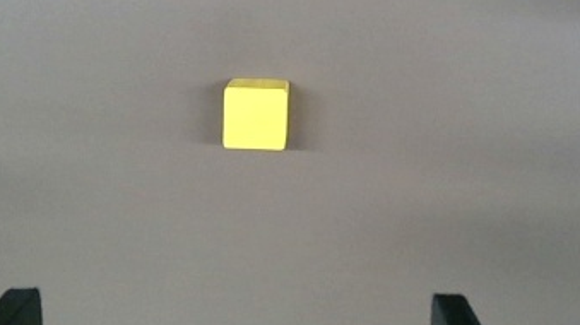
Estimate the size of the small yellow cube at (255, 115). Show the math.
Actual size ≈ 5.6 cm
Endpoints: (254, 149), (257, 79)
Size in pixels = √((257 − 254)² + (149 − 79)²) = 70 px
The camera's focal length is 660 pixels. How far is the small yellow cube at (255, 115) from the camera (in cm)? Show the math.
Depth = focal length × actual size ÷ size in pixels = 660 × 5.6 ÷ 70 = 52.8 cm
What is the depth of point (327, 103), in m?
0.571
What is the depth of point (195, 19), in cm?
56.6
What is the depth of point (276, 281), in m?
0.595
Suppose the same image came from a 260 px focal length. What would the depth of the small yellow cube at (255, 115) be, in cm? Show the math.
Depth = focal length × actual size ÷ size in pixels = 260 × 5.6 ÷ 70 = 20.8 cm
